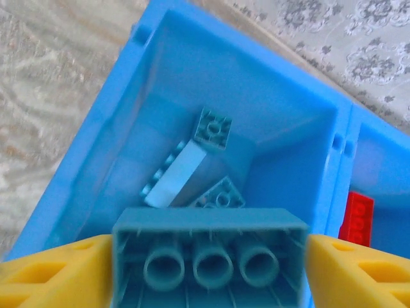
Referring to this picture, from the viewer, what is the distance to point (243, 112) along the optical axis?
0.739ft

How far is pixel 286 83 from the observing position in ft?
0.560

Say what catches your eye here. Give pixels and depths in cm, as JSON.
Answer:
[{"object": "light blue brick", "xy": [210, 250], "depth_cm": 7.9}]

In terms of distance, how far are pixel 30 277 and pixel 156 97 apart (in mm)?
199

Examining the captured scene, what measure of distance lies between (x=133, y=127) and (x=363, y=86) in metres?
0.314

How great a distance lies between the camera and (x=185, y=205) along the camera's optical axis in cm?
23.7

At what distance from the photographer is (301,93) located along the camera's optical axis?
0.175 metres

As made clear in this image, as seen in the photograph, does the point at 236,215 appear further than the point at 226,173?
No

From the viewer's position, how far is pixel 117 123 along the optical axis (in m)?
0.154

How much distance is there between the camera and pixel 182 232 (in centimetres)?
8.5

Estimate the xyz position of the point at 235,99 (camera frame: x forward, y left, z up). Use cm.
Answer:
(21.0, -2.3, 4.6)

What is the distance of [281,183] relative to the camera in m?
0.201

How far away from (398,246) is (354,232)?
0.039 meters

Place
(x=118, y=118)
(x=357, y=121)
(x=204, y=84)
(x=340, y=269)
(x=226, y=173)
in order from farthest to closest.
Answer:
(x=226, y=173) → (x=204, y=84) → (x=357, y=121) → (x=118, y=118) → (x=340, y=269)

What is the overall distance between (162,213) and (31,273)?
4.1 cm

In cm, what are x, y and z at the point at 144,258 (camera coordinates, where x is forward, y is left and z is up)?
(8.1, 2.0, -3.4)

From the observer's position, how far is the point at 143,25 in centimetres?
14.0

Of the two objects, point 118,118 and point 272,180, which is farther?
point 272,180
